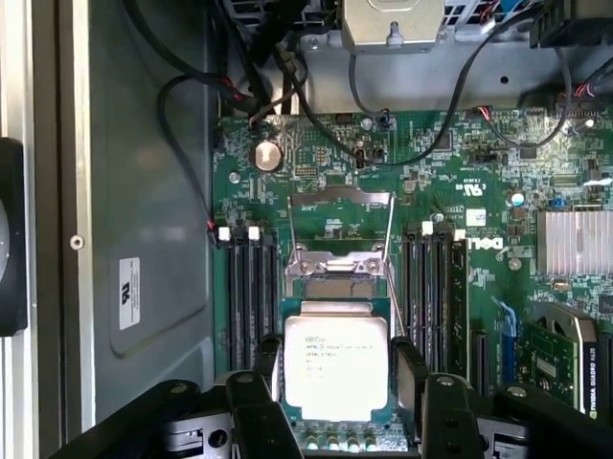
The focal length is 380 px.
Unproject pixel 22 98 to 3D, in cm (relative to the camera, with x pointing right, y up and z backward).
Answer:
(-23.4, 11.1, -30.7)

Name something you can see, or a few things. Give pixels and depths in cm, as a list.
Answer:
- cpu (337,367): 14.3 cm
- green board (316,154): 26.7 cm

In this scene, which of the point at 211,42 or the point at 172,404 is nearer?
the point at 172,404

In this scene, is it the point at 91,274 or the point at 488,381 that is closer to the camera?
the point at 91,274

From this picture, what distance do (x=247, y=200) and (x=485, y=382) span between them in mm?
208

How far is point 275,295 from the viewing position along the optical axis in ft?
0.876

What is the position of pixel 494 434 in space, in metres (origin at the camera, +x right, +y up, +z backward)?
(0.047, -0.050, -0.092)

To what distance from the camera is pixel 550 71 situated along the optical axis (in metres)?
0.268

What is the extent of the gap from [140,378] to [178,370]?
45 mm

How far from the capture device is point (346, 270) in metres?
0.261

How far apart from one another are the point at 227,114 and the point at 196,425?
0.762ft

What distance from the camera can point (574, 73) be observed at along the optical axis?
25.6cm

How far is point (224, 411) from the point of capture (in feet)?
0.323

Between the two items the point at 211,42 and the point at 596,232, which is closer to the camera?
the point at 596,232

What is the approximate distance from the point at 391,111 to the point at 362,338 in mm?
178

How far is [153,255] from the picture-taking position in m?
0.189

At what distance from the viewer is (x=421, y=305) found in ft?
0.852

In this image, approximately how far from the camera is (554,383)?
0.666 feet
